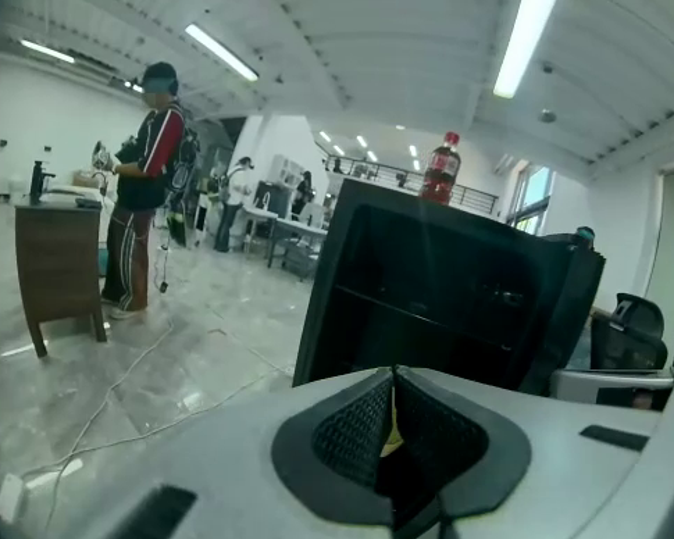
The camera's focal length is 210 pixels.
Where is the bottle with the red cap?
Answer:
It is standing on top of the large black box-shaped object.
Out of point (323, 72) and the red bottle near (444, 170), which is closer in? Tell me briefly.
Answer:
Looks like the red bottle near (444, 170).
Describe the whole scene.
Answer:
A bright indoor room with white walls and long ceiling lights is seen past a gripper at the bottom of the view. A large black box-shaped object with a red-capped bottle on top stands ahead, and a person in a dark and red jacket stands by a brown wooden desk on the left. More people and tables are visible in the background.
How far away from the viewer does point (248, 207) sit in centimeters? Tell me briefly.
Answer:
The depth is 351.8 cm.
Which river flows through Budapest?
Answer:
The Danube
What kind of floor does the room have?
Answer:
Shiny, light grey tiles
Tell me the distance from the viewpoint to the dark fridge near (449, 292). I need it in centimeters. Tell me briefly.
Answer:
The dark fridge near (449, 292) sits about 33.4 cm away.
